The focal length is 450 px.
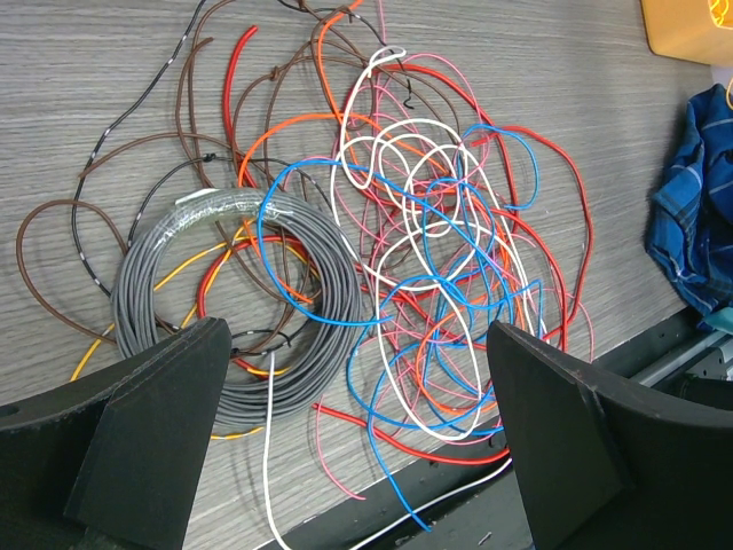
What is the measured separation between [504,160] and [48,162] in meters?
0.29

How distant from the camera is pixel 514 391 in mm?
123

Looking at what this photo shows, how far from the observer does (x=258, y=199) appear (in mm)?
221

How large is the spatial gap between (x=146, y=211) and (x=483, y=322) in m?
0.23

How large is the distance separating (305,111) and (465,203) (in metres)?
0.12

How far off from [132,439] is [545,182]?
362 mm

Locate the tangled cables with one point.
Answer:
(424, 252)

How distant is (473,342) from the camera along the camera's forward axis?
1.024 feet

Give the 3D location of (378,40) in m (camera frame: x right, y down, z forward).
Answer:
(0.007, -0.156, 0.294)

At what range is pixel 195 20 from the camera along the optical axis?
0.23 meters

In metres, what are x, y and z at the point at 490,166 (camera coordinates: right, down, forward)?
(0.093, -0.084, 0.340)

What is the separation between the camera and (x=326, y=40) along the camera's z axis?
263 millimetres

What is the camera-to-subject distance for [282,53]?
25.7 centimetres

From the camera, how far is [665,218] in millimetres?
442

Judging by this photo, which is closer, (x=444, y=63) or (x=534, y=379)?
(x=534, y=379)

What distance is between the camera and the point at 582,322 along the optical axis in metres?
0.38

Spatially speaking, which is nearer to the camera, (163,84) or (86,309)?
(86,309)
